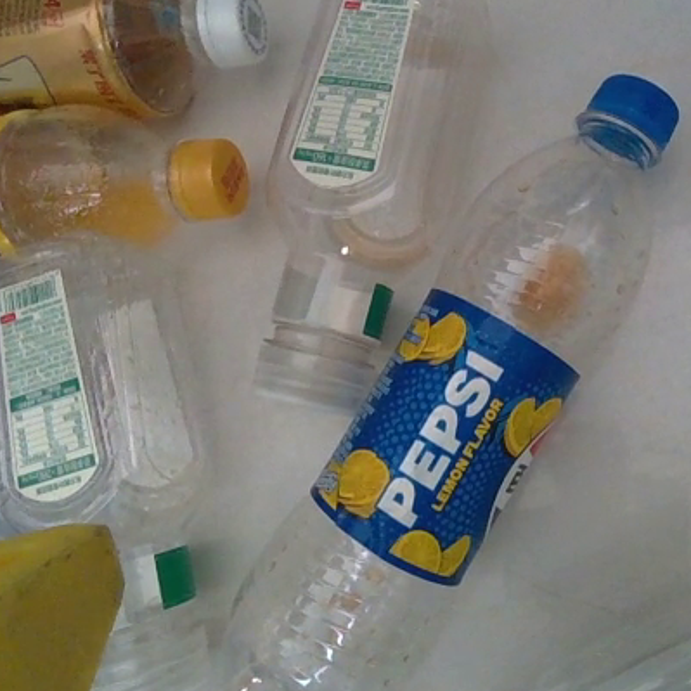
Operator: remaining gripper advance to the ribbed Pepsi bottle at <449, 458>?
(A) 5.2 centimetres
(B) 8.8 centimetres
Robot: B
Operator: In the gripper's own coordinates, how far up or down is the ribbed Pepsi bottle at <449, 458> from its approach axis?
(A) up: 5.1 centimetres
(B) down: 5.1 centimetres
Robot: B
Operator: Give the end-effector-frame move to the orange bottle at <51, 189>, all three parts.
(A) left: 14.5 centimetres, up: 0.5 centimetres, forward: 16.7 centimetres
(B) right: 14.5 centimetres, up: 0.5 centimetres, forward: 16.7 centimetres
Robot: A
